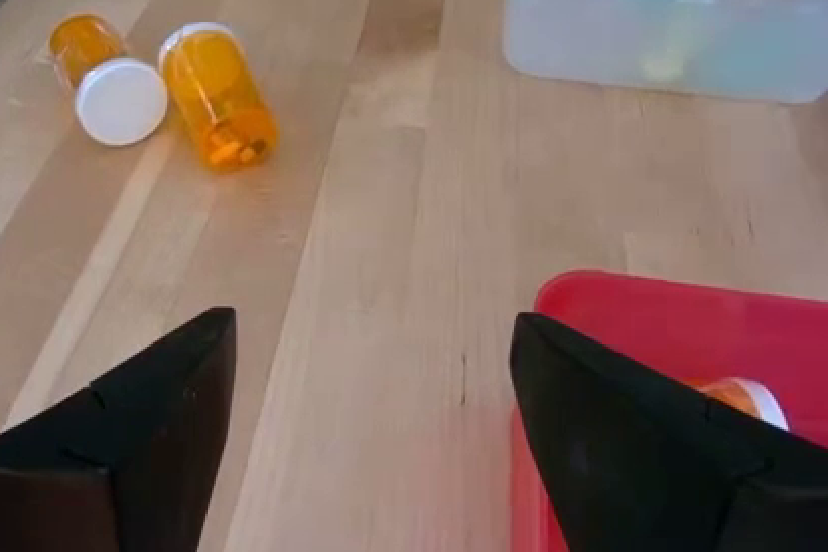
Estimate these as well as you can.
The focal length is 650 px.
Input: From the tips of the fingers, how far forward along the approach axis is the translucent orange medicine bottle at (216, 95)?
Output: 0.221 metres in the pointing direction.
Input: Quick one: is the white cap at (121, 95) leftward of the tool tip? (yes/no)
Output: yes
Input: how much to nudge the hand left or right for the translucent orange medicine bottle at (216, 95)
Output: Something like 0.060 metres left.
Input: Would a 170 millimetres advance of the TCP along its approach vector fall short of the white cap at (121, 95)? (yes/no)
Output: yes
